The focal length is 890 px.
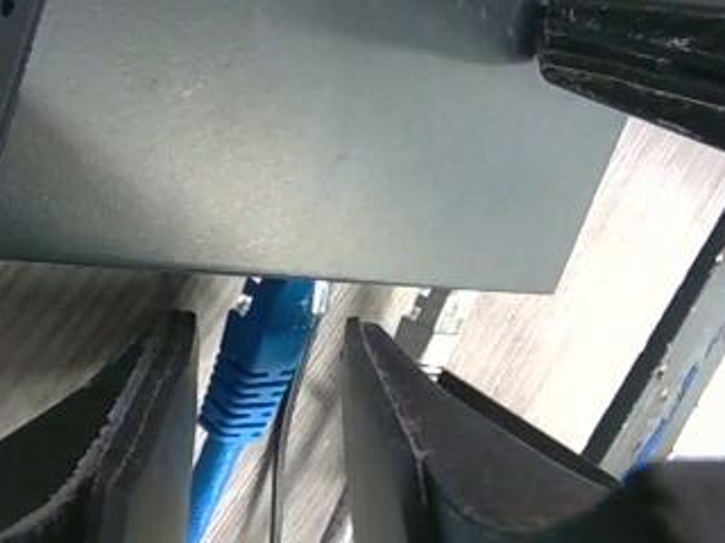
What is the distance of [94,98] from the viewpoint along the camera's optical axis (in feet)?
0.284

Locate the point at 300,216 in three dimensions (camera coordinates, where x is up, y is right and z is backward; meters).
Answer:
(0.008, -0.009, -0.121)

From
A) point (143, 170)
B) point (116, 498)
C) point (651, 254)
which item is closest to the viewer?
point (116, 498)

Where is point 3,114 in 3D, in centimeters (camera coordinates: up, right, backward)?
(1.5, -3.3, -7.9)

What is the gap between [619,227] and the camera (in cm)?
31.9

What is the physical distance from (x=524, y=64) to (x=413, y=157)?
0.104 ft

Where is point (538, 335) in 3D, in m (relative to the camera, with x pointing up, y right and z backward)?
(-0.021, 0.057, -0.298)

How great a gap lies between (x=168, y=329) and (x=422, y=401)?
0.147 feet

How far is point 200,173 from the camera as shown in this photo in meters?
0.103

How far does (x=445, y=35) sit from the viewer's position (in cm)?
13.2

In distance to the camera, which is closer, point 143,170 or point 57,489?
point 57,489

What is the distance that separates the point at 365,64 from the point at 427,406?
0.154 feet

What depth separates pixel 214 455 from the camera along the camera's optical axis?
151mm

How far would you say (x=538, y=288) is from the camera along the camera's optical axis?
20.1cm

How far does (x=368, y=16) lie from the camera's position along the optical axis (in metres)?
0.116

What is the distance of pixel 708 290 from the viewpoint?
45.7 cm

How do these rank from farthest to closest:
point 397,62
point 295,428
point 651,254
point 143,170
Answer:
1. point 651,254
2. point 295,428
3. point 397,62
4. point 143,170

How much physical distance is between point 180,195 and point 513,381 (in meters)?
0.211

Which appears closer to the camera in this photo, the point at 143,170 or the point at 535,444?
the point at 143,170

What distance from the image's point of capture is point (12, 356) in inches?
4.98

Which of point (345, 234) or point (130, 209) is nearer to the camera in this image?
point (130, 209)

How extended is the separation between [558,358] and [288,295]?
0.201m
